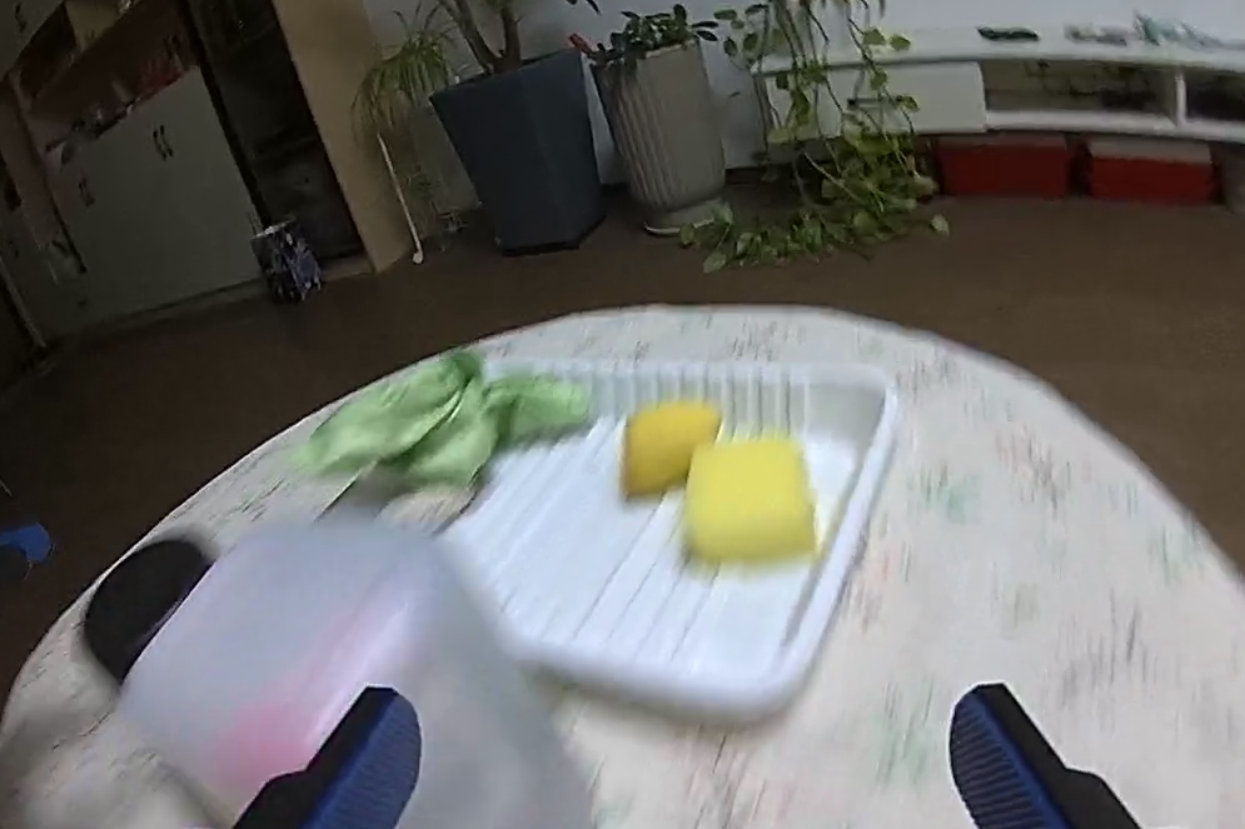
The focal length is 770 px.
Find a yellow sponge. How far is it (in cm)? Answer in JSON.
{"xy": [752, 509], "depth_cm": 32.9}
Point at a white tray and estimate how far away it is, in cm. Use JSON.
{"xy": [592, 578], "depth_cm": 35.4}
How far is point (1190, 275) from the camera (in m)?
1.290
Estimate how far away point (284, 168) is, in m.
2.280
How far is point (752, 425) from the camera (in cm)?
40.9
